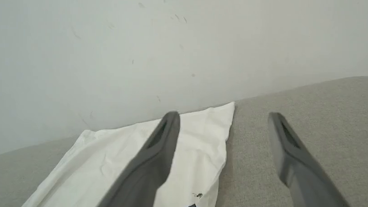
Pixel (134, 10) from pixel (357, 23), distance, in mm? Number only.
594

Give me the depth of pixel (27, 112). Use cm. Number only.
81.6

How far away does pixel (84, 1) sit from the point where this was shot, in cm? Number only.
62.0

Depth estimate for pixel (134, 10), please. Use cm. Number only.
60.4

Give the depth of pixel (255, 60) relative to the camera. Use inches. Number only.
23.7

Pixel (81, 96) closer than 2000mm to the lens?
yes

